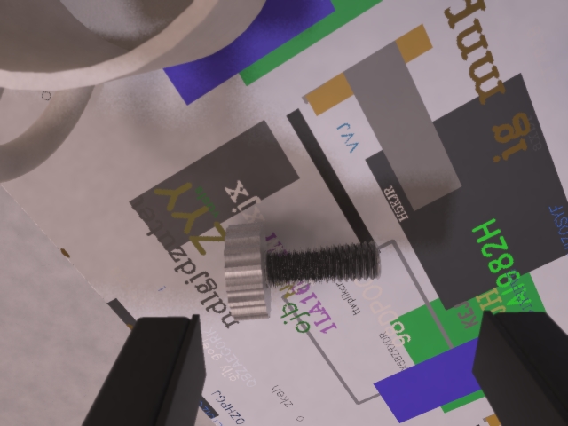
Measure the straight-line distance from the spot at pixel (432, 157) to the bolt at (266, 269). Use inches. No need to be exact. 3 in
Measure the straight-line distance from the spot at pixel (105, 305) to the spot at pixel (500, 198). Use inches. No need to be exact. 46 in
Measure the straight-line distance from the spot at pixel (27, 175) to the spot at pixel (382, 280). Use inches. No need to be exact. 6 in
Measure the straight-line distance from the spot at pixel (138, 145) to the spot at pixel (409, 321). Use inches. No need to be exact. 6 in
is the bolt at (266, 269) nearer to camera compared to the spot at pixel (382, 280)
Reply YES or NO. YES
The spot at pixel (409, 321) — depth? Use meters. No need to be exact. 0.20 m
